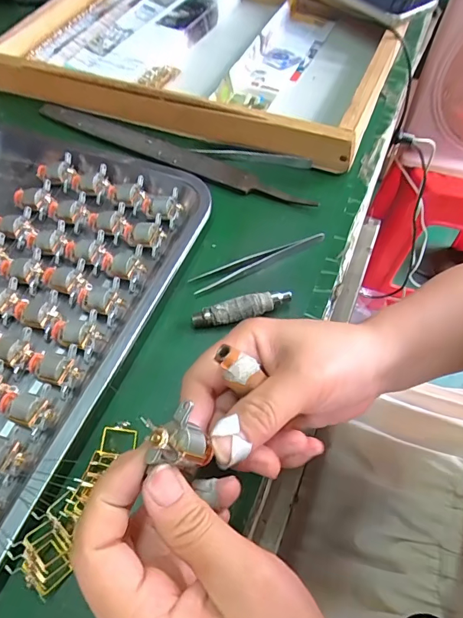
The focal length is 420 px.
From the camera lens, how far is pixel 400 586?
32.7 centimetres

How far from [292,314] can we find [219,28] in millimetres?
444

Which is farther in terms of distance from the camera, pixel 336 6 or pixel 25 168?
pixel 336 6

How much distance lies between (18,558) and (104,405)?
0.089 meters

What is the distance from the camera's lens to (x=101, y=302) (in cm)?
29.7

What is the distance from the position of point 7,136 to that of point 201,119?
186 millimetres

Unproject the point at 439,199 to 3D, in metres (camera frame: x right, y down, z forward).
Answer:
(0.417, -0.220, 0.840)

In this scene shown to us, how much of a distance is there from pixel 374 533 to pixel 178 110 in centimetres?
42.2

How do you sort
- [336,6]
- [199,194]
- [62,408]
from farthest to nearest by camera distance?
[336,6] → [199,194] → [62,408]

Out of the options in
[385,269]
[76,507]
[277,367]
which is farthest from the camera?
[385,269]

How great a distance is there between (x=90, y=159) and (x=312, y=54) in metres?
0.297

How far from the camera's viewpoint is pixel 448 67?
2.172 ft

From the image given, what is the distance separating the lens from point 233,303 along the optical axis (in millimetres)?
292

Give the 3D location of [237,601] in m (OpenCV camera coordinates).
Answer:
(0.002, 0.099, 0.142)

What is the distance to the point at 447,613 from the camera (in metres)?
0.297

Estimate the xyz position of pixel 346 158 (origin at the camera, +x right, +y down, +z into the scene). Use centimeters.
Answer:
(10.0, -13.1, 36.5)

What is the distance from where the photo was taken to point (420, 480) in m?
0.358

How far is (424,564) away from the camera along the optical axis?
1.053 feet

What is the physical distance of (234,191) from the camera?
1.223 feet

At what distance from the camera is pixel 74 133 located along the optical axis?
0.425 metres

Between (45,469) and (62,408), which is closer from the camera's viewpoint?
(45,469)

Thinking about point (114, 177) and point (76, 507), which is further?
point (114, 177)

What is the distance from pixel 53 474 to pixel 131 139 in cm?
31.5
